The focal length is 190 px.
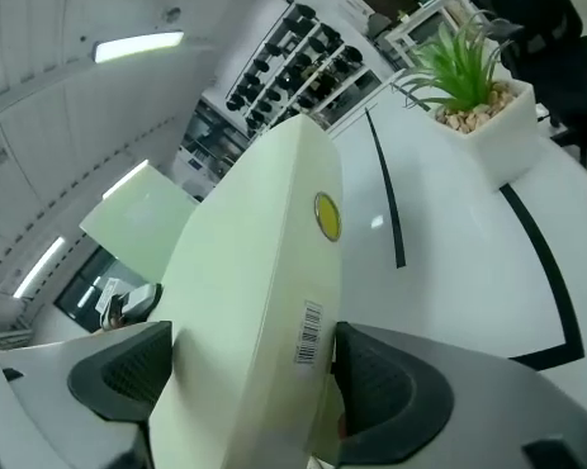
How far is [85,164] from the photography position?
1.68 meters

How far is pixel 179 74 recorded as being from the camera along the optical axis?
89.87 inches

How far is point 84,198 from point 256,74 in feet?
11.69

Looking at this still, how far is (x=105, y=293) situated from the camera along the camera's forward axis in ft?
0.70

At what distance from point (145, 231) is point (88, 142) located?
288.2 centimetres

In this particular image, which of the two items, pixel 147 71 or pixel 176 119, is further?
pixel 176 119

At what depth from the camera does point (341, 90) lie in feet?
7.65

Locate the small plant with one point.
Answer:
[464,75]

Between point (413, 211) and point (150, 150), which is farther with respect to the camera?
point (150, 150)

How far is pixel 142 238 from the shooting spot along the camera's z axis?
0.35 meters

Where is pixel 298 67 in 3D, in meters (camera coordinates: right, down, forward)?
(0.178, -2.332, 2.215)

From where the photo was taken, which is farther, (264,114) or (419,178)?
(264,114)

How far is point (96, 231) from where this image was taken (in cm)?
28.6

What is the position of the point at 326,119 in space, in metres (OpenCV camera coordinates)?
(0.534, -1.658, 2.589)

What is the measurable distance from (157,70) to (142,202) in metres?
3.08

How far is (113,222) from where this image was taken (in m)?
0.32

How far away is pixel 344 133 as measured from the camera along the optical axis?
1.236 ft

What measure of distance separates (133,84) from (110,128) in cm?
74.5
